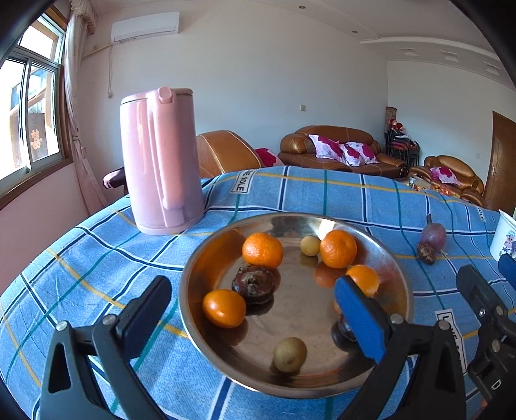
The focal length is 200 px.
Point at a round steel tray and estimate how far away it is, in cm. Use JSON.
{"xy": [392, 258], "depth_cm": 18.3}
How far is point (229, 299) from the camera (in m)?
0.159
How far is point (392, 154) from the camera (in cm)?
301.3
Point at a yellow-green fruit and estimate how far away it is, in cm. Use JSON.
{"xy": [289, 354], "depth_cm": 12.7}
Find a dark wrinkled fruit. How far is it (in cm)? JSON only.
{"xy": [255, 283], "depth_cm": 18.2}
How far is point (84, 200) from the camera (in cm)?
149.5
